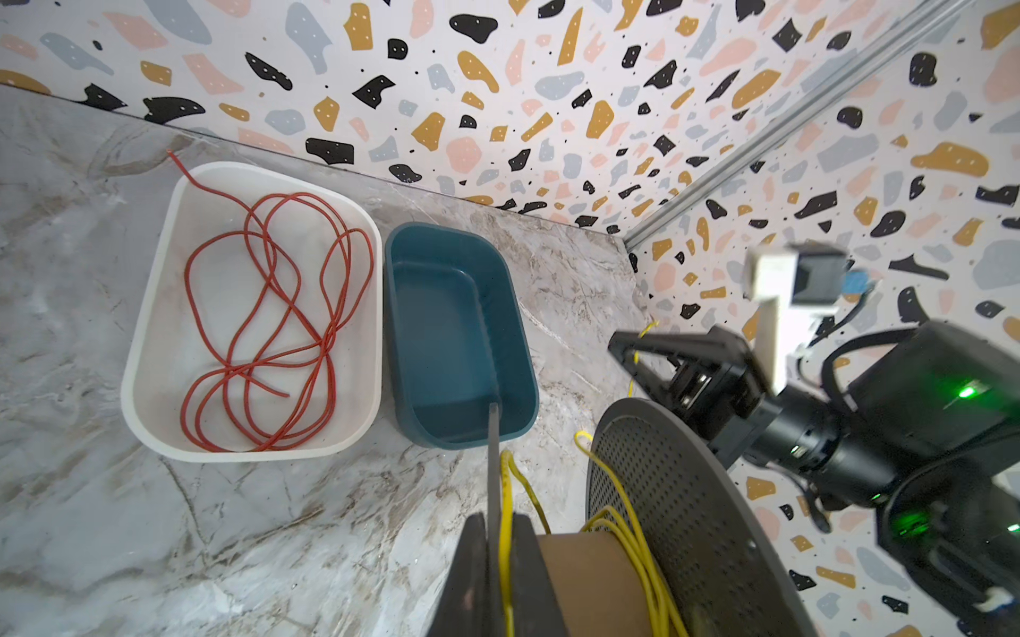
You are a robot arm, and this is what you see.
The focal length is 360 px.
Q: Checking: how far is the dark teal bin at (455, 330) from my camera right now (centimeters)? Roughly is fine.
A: 47 centimeters, roughly.
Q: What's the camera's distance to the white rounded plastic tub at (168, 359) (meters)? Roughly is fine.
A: Close to 0.28 meters.
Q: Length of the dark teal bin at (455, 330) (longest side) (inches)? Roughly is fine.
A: Around 10 inches long.
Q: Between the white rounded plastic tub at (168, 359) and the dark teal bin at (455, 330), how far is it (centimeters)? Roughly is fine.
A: Roughly 27 centimeters.
